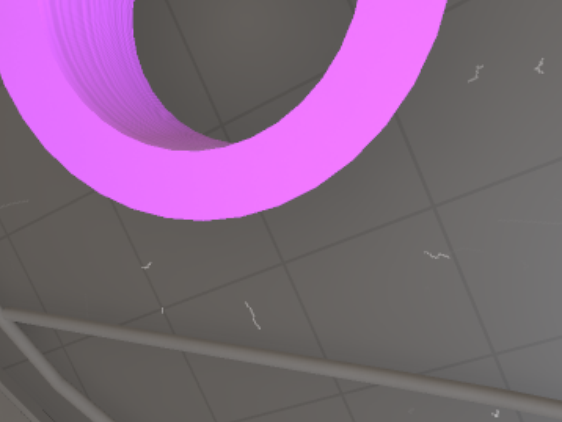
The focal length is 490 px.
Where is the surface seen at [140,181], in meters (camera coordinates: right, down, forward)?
(-0.034, -0.007, 0.117)

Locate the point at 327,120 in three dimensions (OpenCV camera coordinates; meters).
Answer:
(0.010, -0.019, 0.106)

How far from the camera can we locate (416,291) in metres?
0.157

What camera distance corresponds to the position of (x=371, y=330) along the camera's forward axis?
16.2 centimetres

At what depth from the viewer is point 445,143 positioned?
14.8 centimetres

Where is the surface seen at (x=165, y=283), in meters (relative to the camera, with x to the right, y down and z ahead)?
(-0.042, 0.026, 0.174)

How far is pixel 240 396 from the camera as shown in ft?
0.576

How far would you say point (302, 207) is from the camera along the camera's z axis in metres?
0.159

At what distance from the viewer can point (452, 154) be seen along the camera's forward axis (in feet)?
0.486

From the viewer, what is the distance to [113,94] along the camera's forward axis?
0.134 m

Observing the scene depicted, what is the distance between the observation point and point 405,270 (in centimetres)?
15.6

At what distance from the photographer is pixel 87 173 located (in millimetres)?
119
